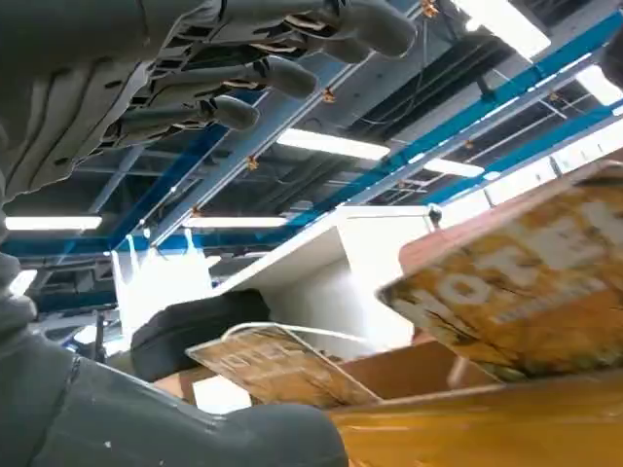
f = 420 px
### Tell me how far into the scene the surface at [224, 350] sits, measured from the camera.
approximately 14.5 centimetres

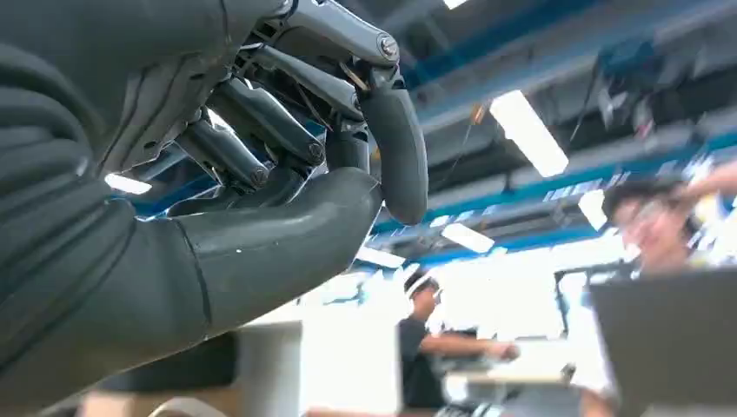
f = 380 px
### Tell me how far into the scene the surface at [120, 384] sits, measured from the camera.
approximately 65.2 centimetres

